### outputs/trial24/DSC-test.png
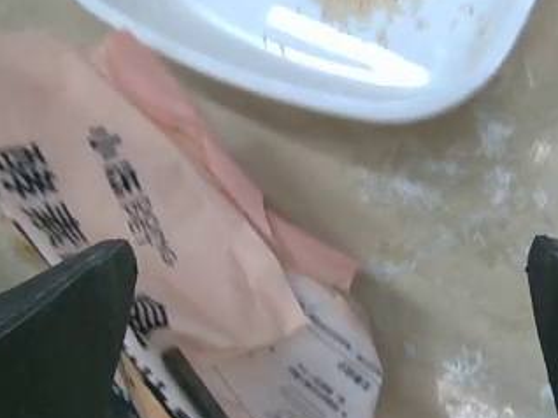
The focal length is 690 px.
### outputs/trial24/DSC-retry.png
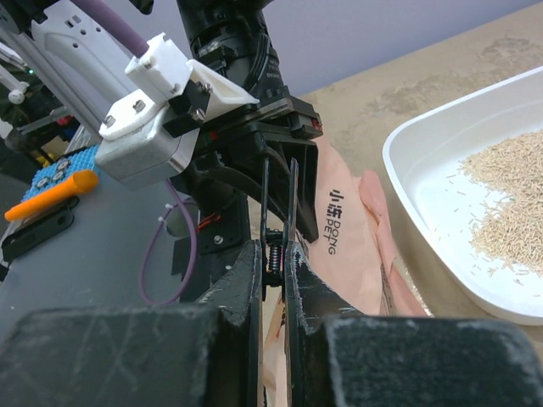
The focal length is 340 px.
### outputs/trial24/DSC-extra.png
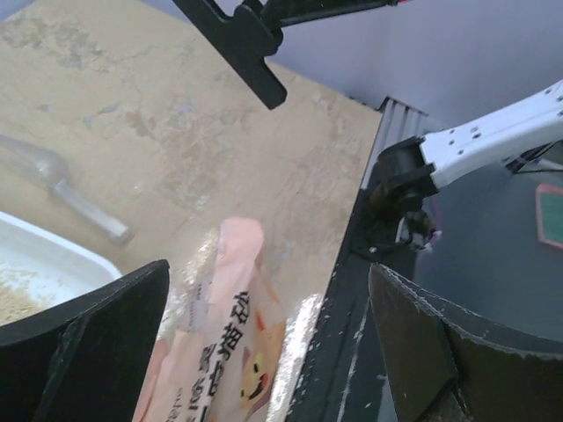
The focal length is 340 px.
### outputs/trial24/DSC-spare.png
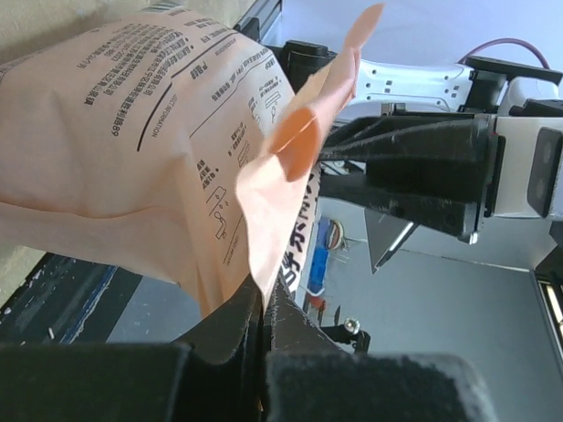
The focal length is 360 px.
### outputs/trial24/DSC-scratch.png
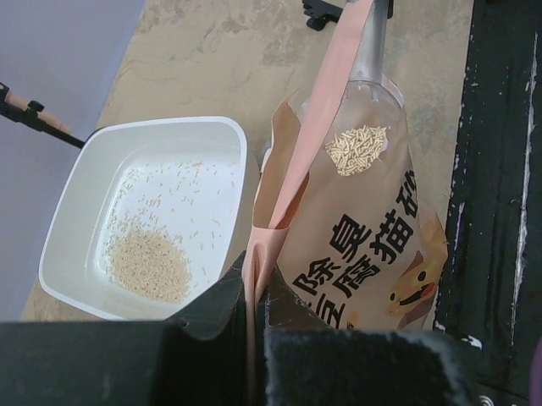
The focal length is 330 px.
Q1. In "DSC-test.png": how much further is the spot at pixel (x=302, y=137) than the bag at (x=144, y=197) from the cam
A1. Roughly 110 mm farther from the camera.

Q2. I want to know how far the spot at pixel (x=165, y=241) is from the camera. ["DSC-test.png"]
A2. The spot at pixel (x=165, y=241) sits about 303 mm away.

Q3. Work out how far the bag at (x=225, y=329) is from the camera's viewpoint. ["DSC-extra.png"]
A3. Roughly 283 mm.

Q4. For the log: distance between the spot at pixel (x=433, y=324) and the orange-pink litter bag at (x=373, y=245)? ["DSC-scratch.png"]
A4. My estimate is 189 mm.

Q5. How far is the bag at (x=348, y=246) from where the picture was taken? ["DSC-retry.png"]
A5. Its depth is about 289 mm.

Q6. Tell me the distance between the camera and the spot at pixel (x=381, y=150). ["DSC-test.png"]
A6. The spot at pixel (x=381, y=150) sits about 400 mm away.

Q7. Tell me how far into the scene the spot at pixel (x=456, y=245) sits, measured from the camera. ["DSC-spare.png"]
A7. I'd estimate 3123 mm.

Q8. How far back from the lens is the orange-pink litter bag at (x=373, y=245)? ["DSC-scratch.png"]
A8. Around 177 mm.

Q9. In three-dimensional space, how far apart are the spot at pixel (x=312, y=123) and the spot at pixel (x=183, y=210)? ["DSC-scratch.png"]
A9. Estimated: 444 mm.

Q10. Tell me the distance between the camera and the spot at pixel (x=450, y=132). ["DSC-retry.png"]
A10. Depth: 437 mm.

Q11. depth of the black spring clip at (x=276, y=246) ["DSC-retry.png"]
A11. The camera is 137 mm from the black spring clip at (x=276, y=246).

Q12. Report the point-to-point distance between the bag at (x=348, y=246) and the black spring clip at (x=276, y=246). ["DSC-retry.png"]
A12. roughly 165 mm

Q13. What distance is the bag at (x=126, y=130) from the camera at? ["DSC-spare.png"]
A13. Roughly 144 mm.

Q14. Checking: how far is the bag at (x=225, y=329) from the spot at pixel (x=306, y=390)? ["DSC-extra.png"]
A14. Around 210 mm.

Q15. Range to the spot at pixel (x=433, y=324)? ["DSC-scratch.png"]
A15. Its depth is about 312 mm.

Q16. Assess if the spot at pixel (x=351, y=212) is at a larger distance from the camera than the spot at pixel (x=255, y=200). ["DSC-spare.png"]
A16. yes

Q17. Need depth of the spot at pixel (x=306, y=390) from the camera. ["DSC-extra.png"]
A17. Depth: 431 mm.

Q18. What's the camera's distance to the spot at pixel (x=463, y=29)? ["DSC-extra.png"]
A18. Estimated at 592 mm.

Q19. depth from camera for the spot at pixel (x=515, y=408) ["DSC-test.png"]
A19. About 364 mm from the camera.

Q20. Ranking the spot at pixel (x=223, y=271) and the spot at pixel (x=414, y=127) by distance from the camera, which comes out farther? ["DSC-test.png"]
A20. I'd go with the spot at pixel (x=414, y=127).

